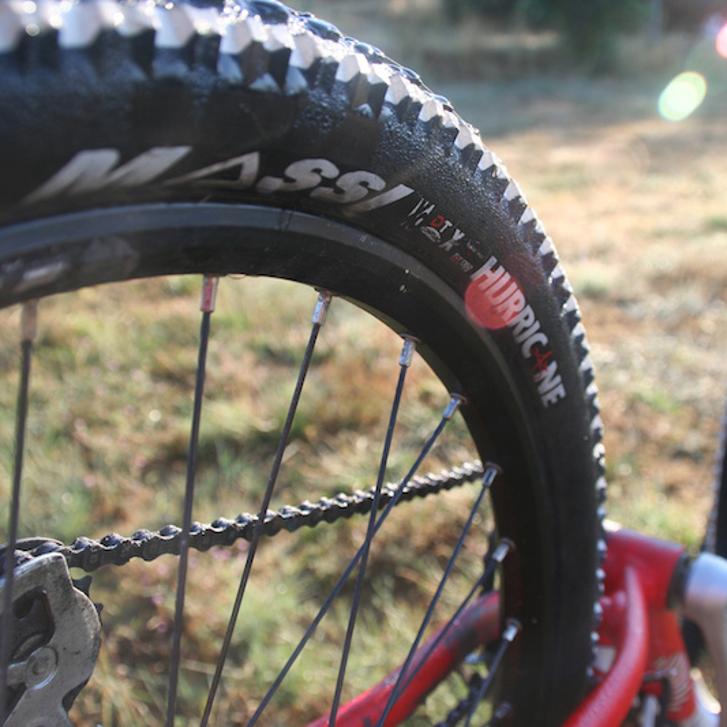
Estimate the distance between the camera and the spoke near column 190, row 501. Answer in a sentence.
The depth is 557 millimeters.
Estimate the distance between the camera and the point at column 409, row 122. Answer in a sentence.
The depth is 525 millimeters.
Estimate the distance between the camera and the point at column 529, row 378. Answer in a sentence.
The depth is 631 millimeters.
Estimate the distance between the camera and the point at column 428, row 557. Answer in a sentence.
The depth is 1097 millimeters.
